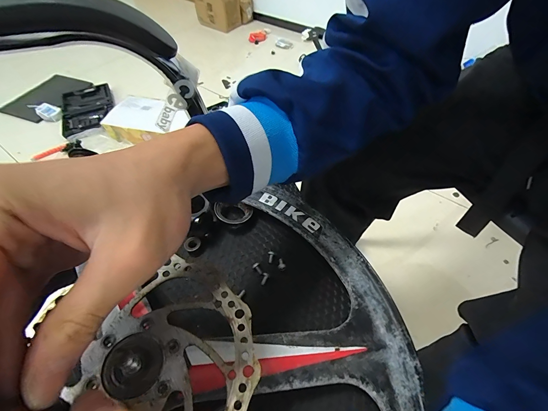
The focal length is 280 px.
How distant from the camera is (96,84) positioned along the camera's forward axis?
1.295m

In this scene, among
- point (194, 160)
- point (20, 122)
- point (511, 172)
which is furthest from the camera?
point (20, 122)

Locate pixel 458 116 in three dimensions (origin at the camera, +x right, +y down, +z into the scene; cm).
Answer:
(22.7, -10.9, 33.9)

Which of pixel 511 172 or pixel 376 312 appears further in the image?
pixel 511 172

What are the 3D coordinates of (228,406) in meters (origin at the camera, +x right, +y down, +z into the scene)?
(-0.028, 0.123, 0.168)

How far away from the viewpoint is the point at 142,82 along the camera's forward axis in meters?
1.394

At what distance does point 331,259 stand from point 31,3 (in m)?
0.344

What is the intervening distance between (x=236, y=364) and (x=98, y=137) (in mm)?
1163

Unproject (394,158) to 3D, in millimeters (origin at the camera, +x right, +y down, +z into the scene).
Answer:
(161, -64, 370)

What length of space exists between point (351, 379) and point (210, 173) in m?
0.191

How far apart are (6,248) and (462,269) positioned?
91.7cm

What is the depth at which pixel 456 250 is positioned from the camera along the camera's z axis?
0.786 metres

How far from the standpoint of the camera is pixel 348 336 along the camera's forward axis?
0.771 ft

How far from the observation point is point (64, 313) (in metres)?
0.106

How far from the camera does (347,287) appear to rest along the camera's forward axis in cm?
26.5

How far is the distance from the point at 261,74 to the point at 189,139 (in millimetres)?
95

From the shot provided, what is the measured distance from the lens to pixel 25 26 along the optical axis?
9.19 inches

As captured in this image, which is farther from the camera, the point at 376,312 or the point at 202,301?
the point at 376,312

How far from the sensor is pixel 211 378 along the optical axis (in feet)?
0.662

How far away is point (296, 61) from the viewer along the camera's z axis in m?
1.594

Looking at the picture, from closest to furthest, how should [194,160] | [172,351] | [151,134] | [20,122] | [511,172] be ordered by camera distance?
[194,160], [172,351], [511,172], [151,134], [20,122]

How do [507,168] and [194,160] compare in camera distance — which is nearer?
[194,160]

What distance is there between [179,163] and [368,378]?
21.4cm
